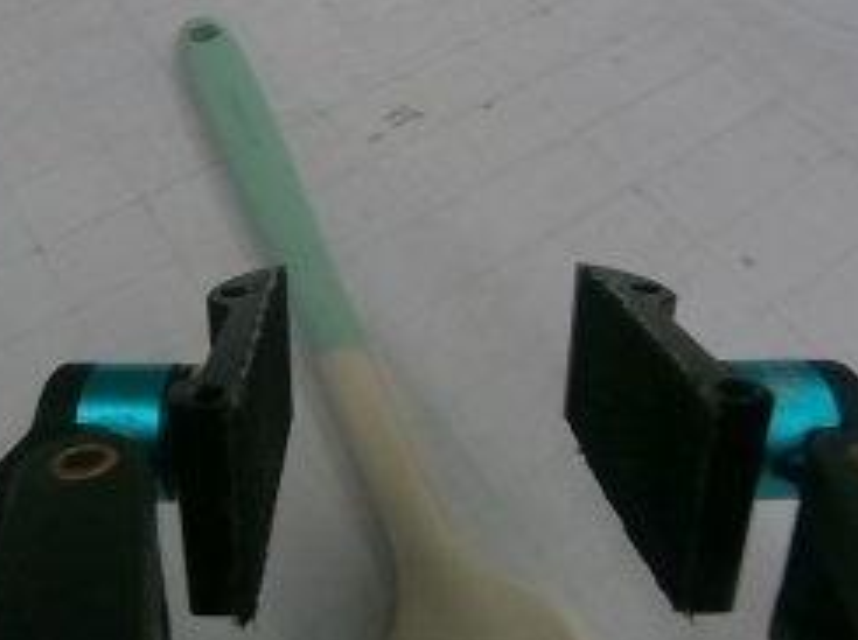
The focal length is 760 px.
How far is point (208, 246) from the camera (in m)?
0.164
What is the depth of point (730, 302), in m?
0.155
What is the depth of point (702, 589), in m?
0.070
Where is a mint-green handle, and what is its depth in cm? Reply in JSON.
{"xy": [222, 78], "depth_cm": 18.3}
